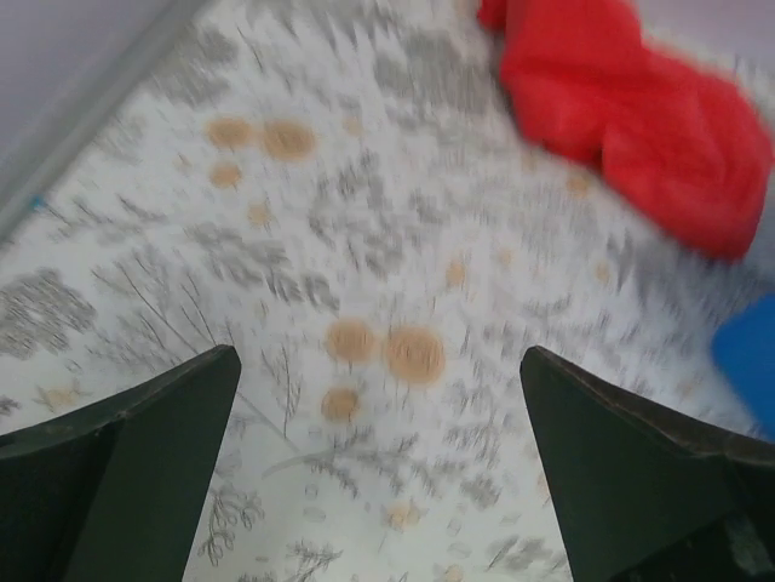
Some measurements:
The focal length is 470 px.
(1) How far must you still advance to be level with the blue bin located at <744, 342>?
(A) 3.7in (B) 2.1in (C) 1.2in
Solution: (A) 3.7in
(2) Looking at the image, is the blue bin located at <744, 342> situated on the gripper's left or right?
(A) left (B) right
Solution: (B) right
